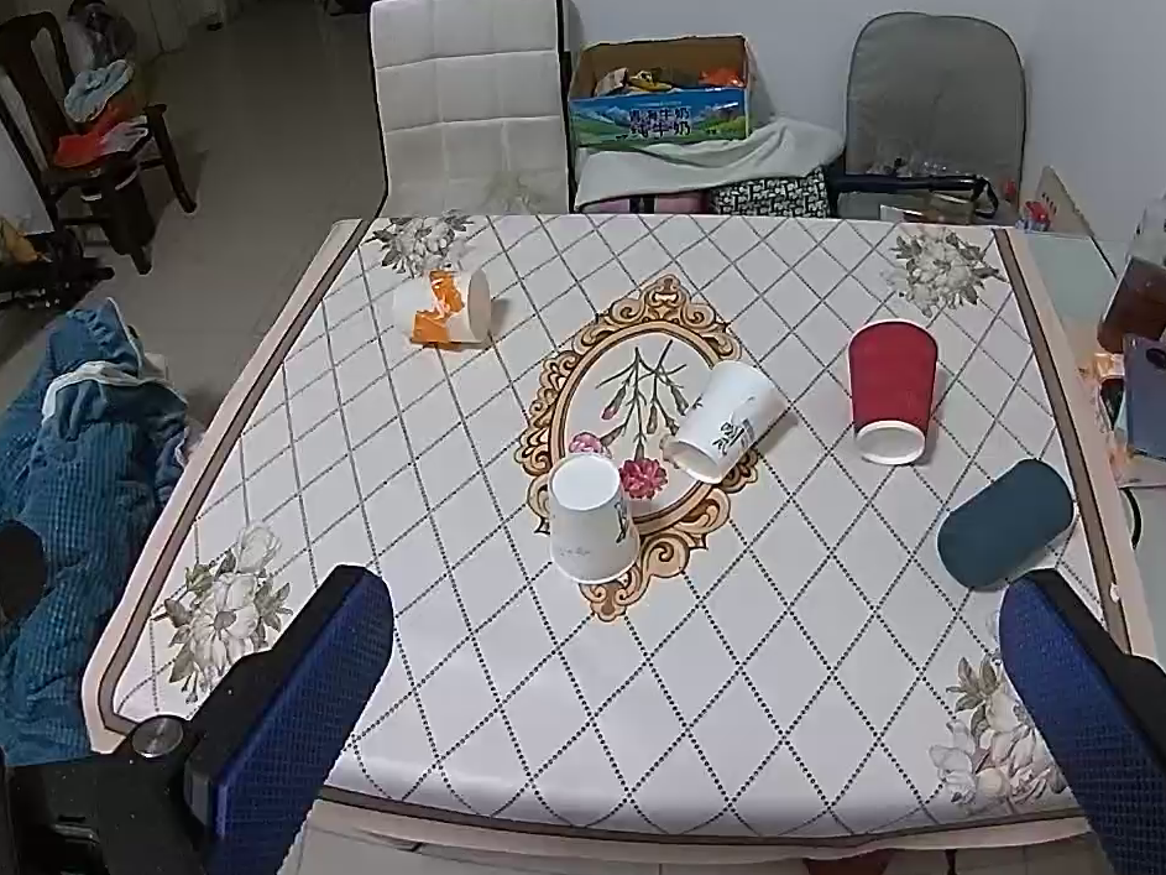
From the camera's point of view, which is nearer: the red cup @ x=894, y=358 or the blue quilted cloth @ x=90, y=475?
The red cup.
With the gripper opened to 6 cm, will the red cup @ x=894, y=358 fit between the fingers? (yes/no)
No.
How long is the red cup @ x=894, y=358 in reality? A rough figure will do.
Around 13 cm.
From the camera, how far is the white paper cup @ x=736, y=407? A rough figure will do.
Around 65 cm.
